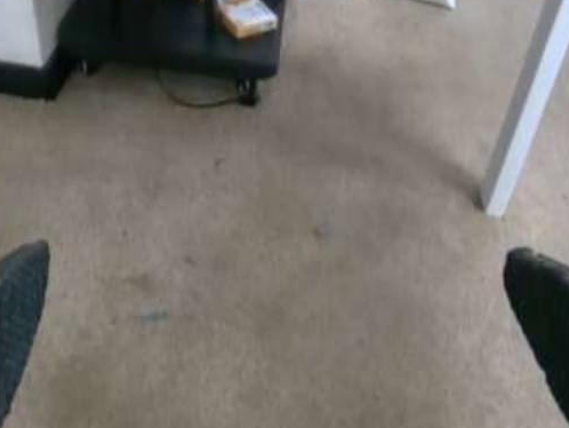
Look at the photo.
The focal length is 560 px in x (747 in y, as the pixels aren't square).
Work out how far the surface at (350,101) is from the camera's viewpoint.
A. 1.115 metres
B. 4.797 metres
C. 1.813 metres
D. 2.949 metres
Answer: A
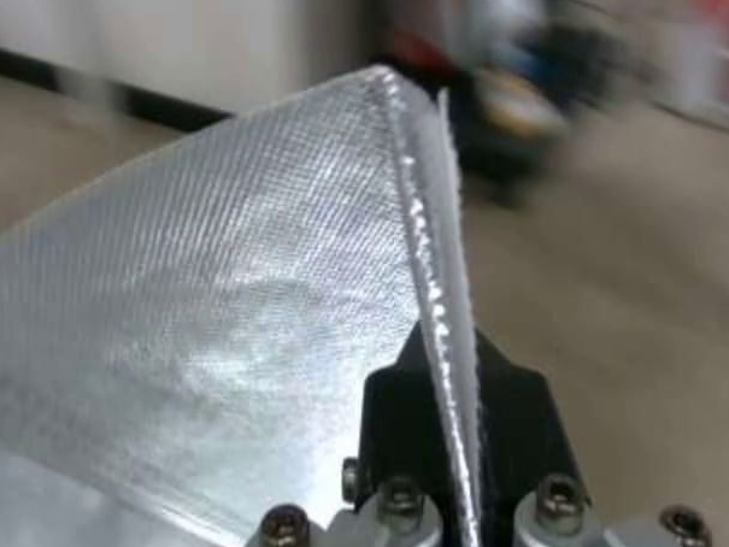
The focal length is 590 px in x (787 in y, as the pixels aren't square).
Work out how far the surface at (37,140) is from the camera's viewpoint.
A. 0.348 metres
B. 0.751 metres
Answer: B
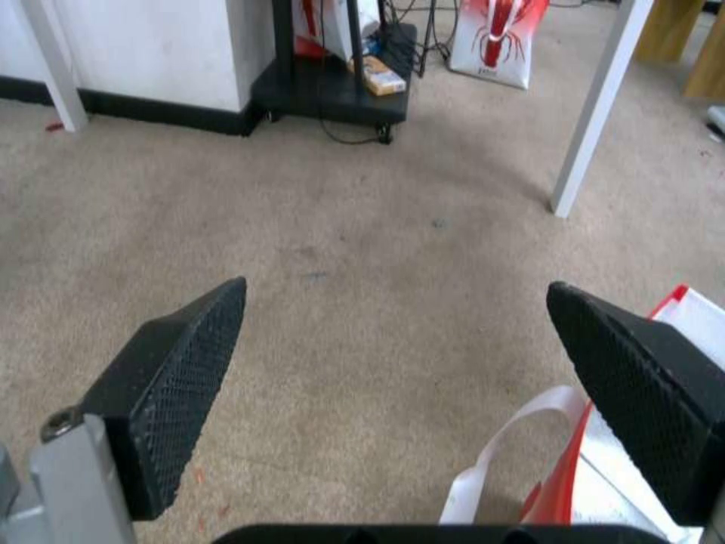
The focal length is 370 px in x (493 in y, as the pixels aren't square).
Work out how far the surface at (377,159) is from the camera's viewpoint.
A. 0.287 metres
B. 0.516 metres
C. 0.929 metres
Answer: C
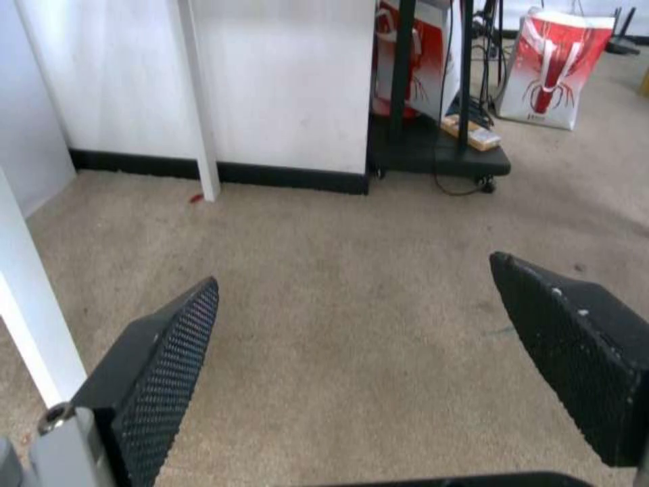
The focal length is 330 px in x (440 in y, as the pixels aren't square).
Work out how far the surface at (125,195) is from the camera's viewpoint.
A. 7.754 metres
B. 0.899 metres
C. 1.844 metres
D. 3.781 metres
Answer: B
